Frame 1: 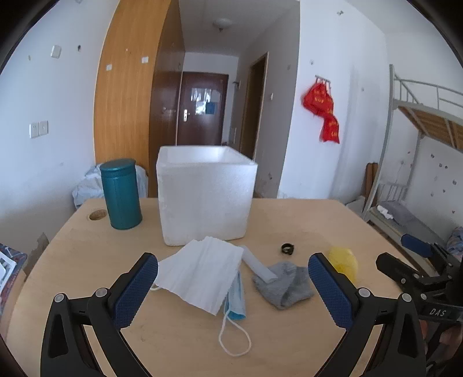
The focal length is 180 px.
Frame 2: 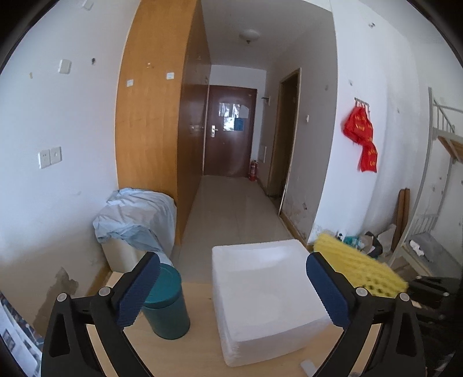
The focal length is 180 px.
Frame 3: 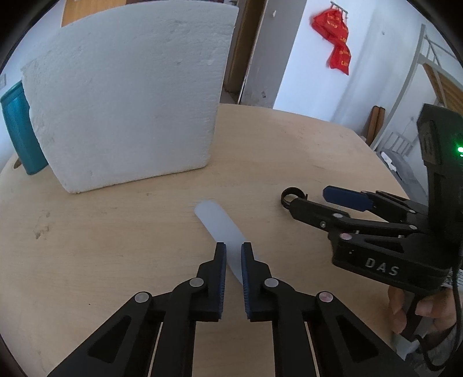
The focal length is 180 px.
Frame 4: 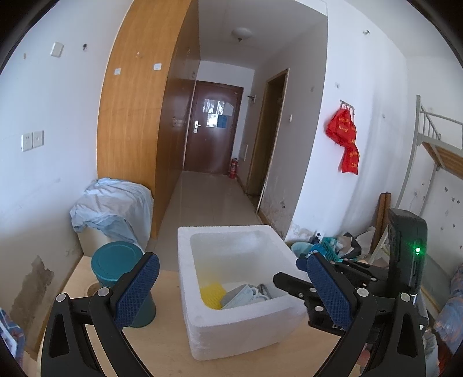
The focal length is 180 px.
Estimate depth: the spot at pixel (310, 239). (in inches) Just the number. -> 69.9
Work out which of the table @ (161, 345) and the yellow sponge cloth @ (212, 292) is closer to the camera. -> table
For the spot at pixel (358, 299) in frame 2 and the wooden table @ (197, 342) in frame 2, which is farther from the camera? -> wooden table @ (197, 342) in frame 2
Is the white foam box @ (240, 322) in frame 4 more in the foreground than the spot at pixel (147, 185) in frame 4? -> Yes
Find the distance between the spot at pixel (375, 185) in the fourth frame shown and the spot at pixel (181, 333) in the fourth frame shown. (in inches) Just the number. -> 93.2
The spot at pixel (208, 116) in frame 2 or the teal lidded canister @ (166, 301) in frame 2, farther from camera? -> spot at pixel (208, 116) in frame 2
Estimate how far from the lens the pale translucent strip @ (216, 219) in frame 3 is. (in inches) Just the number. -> 5.9
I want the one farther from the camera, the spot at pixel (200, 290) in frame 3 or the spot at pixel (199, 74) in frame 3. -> spot at pixel (199, 74) in frame 3
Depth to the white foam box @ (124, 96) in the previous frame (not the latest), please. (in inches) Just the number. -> 3.6
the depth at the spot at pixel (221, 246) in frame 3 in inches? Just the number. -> 4.4
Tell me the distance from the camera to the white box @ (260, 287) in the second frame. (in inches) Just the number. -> 9.1
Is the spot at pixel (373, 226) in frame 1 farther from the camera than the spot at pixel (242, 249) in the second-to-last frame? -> Yes
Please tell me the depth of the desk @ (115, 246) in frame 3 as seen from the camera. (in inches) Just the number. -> 4.6
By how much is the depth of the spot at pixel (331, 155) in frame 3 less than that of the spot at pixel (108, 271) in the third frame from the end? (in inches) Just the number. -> 34.9
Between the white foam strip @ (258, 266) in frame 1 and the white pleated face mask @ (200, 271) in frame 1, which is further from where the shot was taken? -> white foam strip
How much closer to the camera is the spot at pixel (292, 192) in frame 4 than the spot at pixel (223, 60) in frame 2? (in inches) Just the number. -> 41.5
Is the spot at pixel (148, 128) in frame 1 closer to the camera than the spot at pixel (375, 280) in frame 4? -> No
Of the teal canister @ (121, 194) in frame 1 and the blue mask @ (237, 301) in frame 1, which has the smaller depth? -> blue mask
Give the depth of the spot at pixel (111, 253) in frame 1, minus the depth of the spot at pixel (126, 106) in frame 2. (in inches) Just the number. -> -33.2
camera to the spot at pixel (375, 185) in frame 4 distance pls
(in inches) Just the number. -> 65.4
